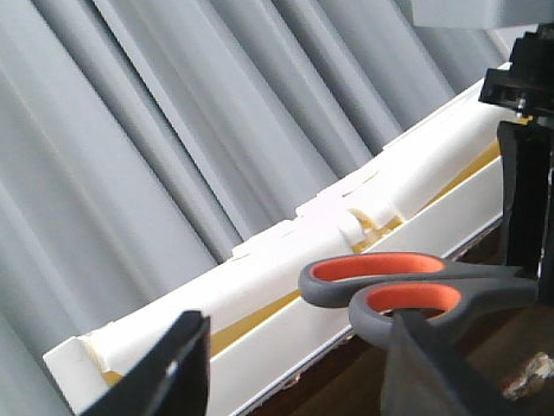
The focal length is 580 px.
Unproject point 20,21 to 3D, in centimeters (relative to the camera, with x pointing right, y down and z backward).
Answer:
(-34.9, -25.4, -81.0)

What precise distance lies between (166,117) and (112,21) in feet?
0.51

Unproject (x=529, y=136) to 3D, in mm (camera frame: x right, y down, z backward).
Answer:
(110, -31, -250)

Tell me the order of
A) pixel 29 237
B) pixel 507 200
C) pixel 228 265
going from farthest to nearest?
pixel 29 237 > pixel 228 265 > pixel 507 200

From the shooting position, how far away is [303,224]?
0.34 metres

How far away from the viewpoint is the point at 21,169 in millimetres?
784

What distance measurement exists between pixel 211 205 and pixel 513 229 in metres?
0.59

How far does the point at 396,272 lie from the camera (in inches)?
9.76

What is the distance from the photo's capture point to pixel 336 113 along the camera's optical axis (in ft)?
2.95

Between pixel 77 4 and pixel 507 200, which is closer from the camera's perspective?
pixel 507 200

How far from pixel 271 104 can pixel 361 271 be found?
637mm

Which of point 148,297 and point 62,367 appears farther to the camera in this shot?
point 148,297

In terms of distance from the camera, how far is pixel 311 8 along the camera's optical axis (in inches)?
36.01

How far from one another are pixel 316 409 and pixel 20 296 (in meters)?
0.61

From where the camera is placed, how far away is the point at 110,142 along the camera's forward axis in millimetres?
801

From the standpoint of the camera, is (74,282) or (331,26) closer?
(74,282)

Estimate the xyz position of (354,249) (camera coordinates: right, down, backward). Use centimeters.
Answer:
(4.1, 2.2, -30.8)

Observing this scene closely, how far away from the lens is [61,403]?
75.9 centimetres

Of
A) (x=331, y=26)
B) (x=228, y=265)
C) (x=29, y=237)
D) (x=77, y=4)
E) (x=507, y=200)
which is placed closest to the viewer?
(x=507, y=200)

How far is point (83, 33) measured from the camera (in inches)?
32.28

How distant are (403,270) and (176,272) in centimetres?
59.1

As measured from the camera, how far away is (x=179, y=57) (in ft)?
2.90

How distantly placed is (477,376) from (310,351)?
0.685 ft
